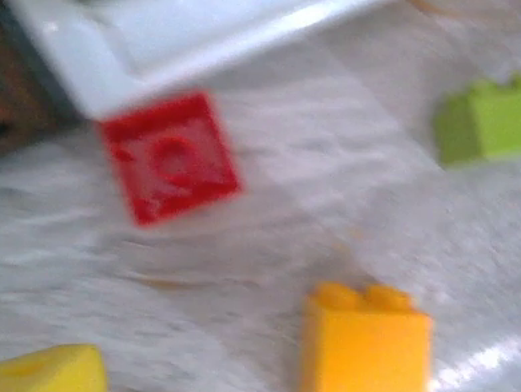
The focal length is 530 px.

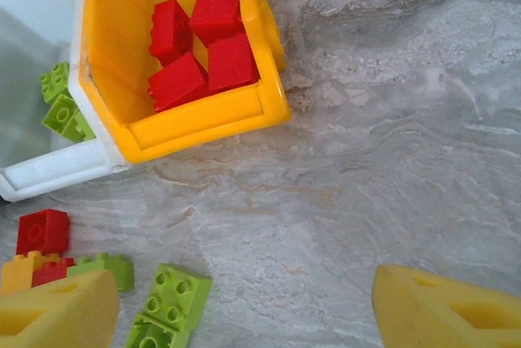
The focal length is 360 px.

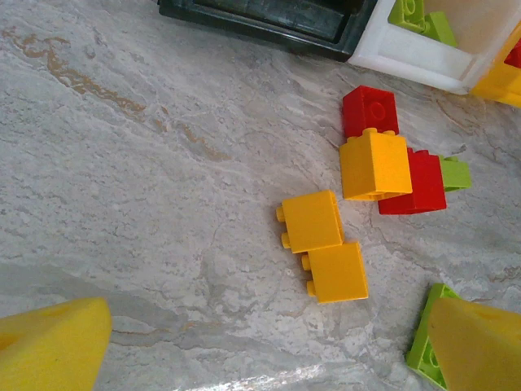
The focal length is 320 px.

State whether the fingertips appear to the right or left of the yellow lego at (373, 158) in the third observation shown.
Left.
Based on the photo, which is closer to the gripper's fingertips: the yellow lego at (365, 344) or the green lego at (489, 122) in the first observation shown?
The yellow lego.
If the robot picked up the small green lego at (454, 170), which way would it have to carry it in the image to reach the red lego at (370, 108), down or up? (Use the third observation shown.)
Up.
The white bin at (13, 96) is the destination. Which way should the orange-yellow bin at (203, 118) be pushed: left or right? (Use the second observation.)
Left.
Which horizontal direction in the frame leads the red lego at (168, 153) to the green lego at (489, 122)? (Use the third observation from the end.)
Right.
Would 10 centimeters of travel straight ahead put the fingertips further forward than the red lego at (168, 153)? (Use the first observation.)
Yes.
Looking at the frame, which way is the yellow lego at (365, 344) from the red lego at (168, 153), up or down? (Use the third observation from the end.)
Down.
